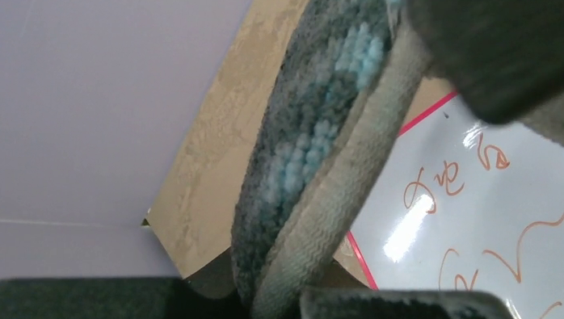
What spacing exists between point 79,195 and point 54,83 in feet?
0.571

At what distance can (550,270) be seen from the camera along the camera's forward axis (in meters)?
0.240

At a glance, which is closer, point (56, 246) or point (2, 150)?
point (2, 150)

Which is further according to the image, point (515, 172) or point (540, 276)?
point (515, 172)

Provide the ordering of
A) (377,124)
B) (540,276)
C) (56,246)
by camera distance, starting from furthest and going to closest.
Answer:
(56,246) > (540,276) > (377,124)

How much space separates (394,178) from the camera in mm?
331

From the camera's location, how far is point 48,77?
43.8 cm

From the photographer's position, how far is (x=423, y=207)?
1.010 feet

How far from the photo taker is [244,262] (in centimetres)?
7.5

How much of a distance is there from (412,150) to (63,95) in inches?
16.98

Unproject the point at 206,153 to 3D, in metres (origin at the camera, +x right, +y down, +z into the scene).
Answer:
(-0.113, -0.009, 0.533)

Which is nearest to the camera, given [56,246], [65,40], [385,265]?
[385,265]

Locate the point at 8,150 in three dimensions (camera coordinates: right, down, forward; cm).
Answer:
(-34.4, -1.1, 45.3)

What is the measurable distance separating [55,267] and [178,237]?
157 mm

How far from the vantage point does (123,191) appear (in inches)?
22.57

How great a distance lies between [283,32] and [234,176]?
20.8 cm

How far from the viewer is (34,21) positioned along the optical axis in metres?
0.403

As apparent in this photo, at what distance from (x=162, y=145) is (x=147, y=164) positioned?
3.9 centimetres

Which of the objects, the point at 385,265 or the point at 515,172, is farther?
the point at 385,265

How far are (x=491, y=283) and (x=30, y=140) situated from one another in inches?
21.30

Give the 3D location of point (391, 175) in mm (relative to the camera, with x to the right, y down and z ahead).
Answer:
(107, 16, 334)

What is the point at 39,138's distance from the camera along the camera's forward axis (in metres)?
0.467

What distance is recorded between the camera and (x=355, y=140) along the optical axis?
61mm
